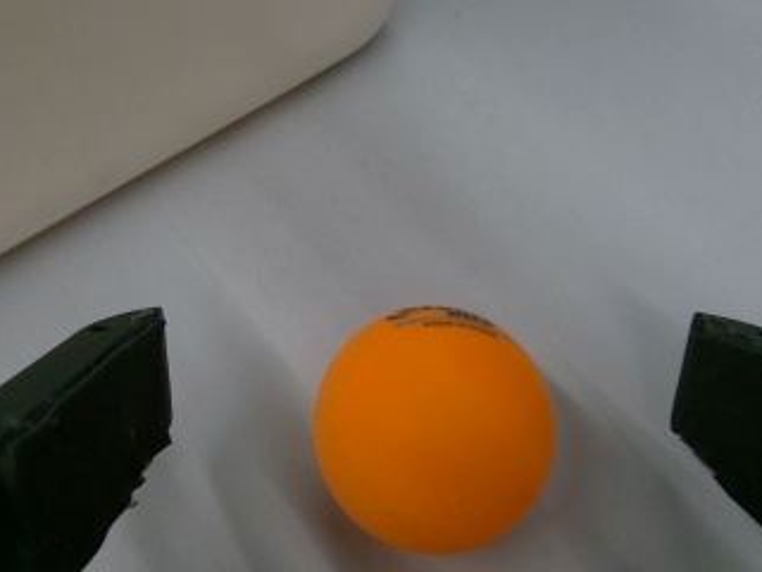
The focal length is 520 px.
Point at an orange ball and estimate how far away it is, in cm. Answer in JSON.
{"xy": [434, 432], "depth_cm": 7.5}
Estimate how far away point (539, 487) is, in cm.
8.0
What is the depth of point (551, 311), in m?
0.12
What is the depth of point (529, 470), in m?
0.08
